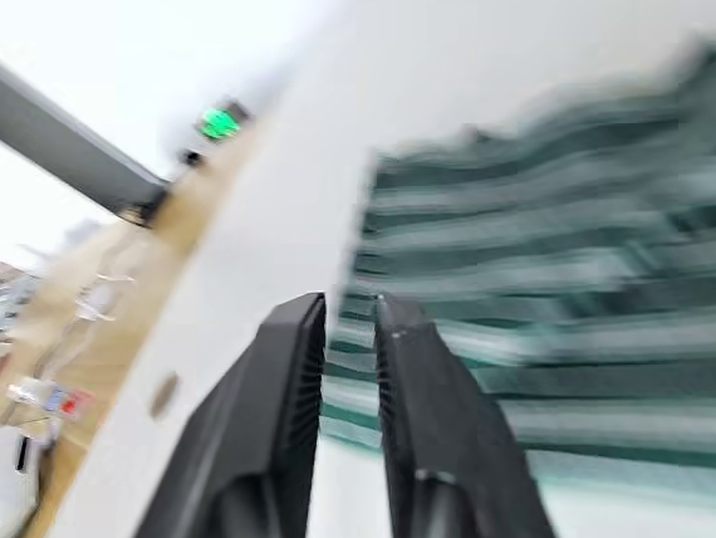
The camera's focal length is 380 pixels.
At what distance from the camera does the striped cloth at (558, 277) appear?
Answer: 18.1 cm
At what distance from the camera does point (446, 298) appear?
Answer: 21.7 cm
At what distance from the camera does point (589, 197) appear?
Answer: 19.8 cm
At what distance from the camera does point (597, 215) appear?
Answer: 18.9 cm
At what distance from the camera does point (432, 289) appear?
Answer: 22.7 cm
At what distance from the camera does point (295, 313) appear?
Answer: 8.0 cm
